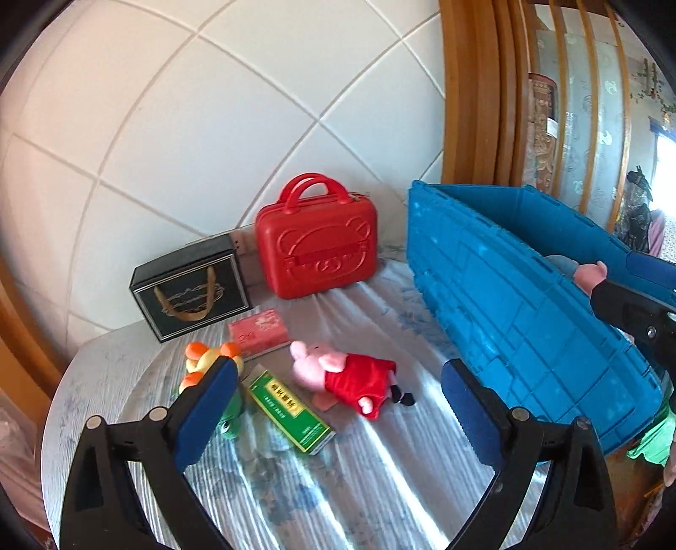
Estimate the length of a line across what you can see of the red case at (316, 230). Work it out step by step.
Actual size ≈ 29.1 cm
Edges: (257, 246), (376, 216)
Size in pixels = √((376 - 257)² + (246 - 216)²) = 123 px
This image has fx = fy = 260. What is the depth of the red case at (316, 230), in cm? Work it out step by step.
Depth = focal length × actual size / size in pixels = 260 × 29.1 / 123 = 61.5 cm
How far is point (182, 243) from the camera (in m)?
0.586
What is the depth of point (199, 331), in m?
0.584
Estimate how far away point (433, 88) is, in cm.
65.6
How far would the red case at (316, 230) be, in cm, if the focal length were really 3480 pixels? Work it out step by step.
Depth = focal length × actual size / size in pixels = 3480 × 29.1 / 123 = 823.3 cm
